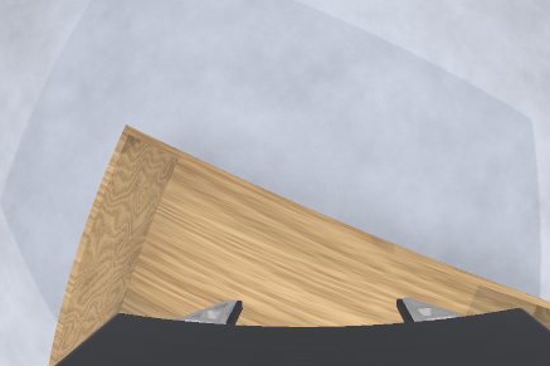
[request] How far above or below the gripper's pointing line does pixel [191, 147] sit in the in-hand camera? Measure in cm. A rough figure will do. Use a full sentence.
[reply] In the gripper's frame, pixel [191, 147] sits relative to its pointing line, up or down, at 7 cm up.
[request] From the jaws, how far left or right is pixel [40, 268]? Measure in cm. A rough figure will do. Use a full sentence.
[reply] The left-right offset of pixel [40, 268] with respect to the end effector is 21 cm left.
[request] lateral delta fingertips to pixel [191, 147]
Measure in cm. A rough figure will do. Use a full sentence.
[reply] With respect to the gripper tips, the lateral displacement of pixel [191, 147] is 9 cm left.
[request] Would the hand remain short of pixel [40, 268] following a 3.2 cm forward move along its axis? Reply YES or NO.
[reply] YES
